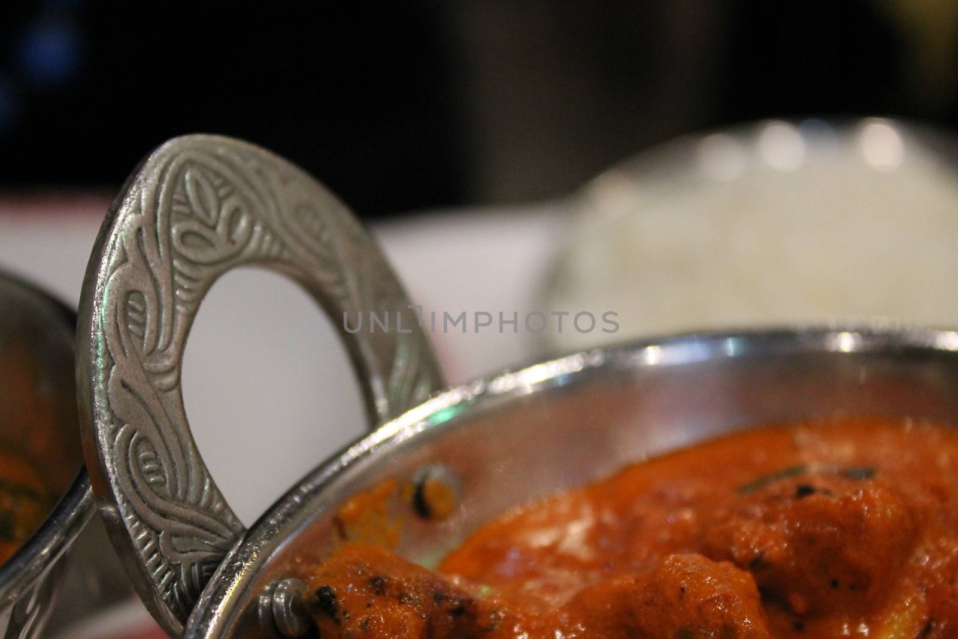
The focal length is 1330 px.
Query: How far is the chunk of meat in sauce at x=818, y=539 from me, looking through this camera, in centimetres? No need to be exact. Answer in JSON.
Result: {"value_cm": 23}
